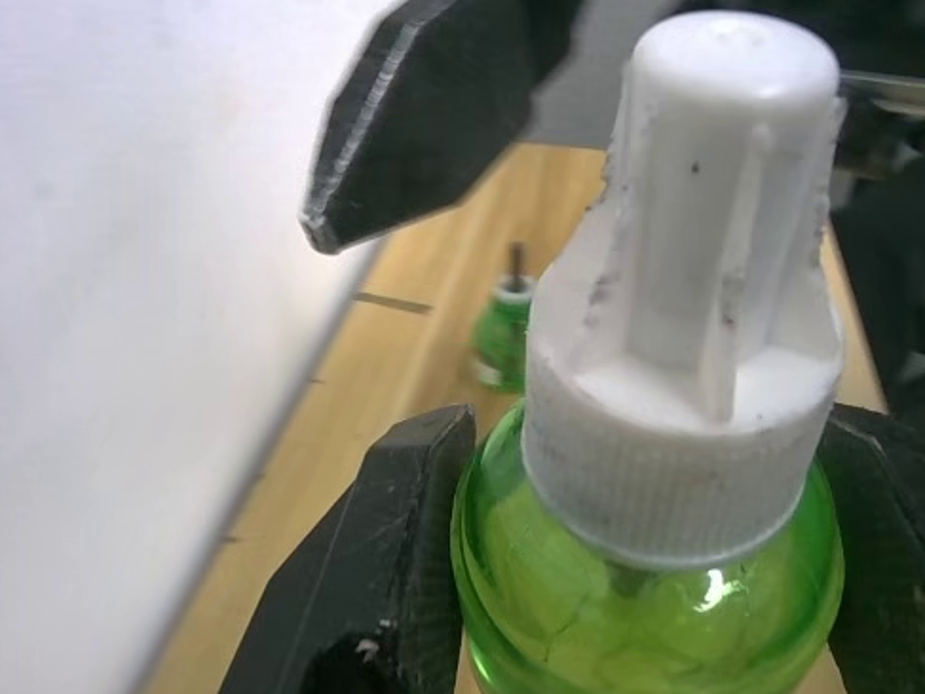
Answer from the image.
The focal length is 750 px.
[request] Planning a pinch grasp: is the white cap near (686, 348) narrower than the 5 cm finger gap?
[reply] Yes
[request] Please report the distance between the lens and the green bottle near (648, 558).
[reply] Roughly 6 cm
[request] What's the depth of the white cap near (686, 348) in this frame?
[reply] Roughly 6 cm
